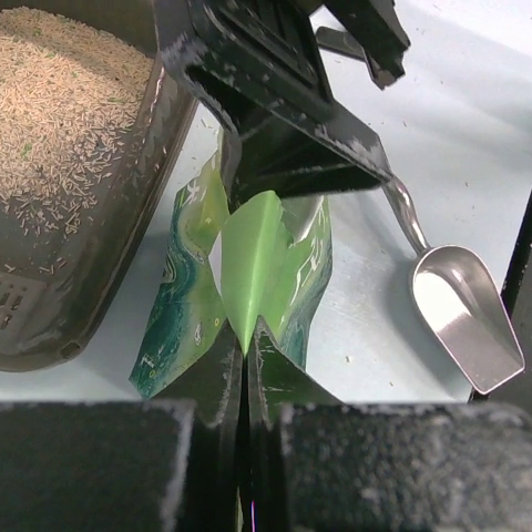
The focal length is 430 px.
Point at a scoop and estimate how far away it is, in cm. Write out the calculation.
Location: (464, 316)
Edges: (397, 178), (500, 384)
Span in pixels = √((500 - 397)² + (384 - 178)²) = 230 px
True span ≈ 21.4 cm
Distance from the camera = focal length × true span / span in pixels = 430 × 21.4 / 230 = 40.0 cm
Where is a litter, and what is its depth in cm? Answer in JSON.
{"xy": [6, 123], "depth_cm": 42.3}
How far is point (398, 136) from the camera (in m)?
0.47
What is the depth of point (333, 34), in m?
0.48
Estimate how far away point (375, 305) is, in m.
0.43
